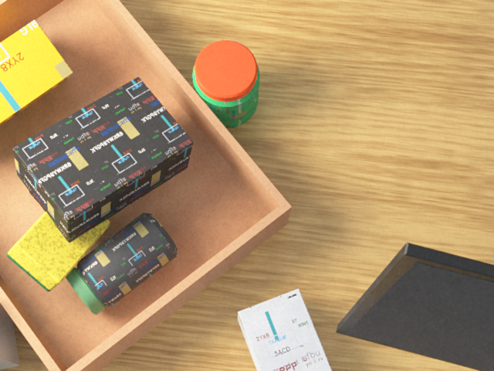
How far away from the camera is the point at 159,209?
1.002 metres

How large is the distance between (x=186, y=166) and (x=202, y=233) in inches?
3.22

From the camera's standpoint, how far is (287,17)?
3.535 feet

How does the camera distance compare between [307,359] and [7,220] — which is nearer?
[307,359]

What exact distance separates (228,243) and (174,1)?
1.037ft

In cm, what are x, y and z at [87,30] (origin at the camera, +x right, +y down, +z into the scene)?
(-19.5, -18.9, 106.5)

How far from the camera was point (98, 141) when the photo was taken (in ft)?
2.964

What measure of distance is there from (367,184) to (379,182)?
0.046 feet

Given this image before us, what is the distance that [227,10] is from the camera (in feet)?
3.541

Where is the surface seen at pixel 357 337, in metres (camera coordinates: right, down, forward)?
(0.109, 0.150, 0.861)

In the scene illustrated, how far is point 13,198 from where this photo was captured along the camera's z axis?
3.292 ft

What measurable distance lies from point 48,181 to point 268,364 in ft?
0.955

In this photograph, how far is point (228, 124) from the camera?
101.7cm

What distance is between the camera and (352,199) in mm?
1012

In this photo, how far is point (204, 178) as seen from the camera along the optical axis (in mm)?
1013

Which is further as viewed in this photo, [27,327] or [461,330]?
[27,327]
